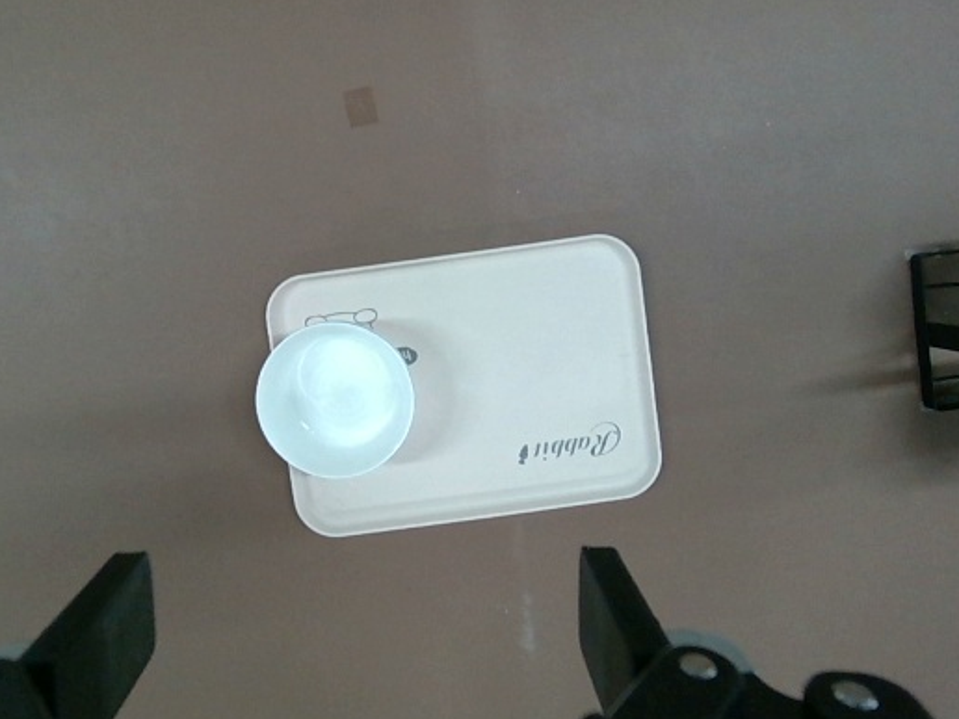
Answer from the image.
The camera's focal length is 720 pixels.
* **the white bowl-shaped cup physical width:** 4.7 inches
